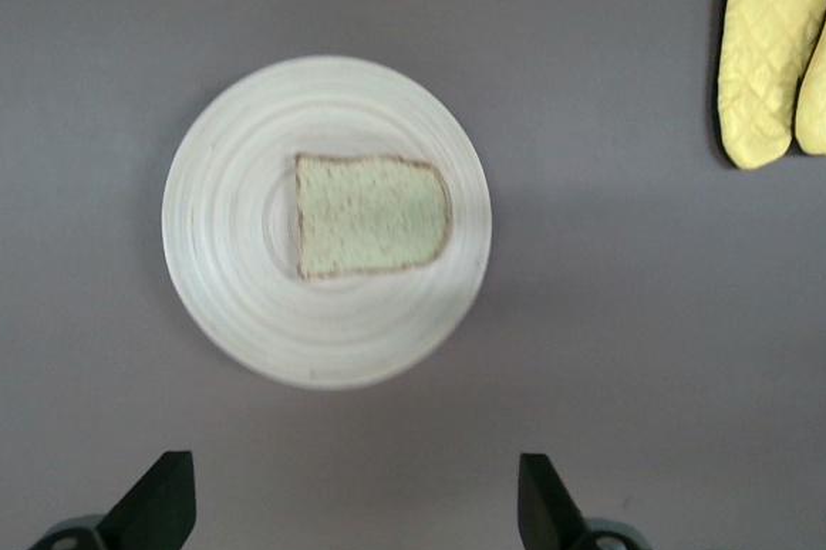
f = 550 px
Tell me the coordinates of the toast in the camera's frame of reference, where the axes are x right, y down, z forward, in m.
-0.020, -0.062, 0.537
